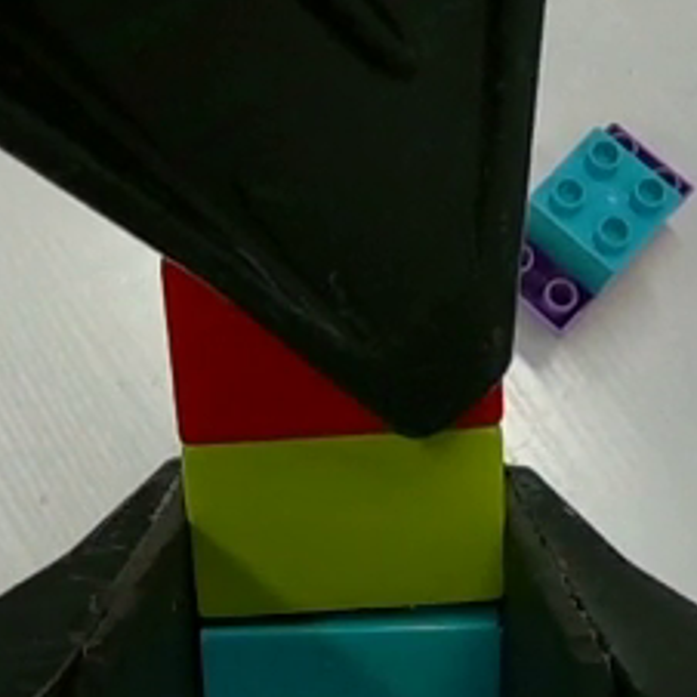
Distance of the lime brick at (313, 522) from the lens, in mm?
Its depth is about 121 mm.
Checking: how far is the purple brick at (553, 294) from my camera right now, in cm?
The depth is 34.3 cm.
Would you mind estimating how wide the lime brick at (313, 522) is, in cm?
About 1.8 cm, judging by the image.
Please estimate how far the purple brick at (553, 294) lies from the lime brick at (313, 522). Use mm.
My estimate is 231 mm.
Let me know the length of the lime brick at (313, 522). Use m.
I make the lime brick at (313, 522) about 0.030 m.
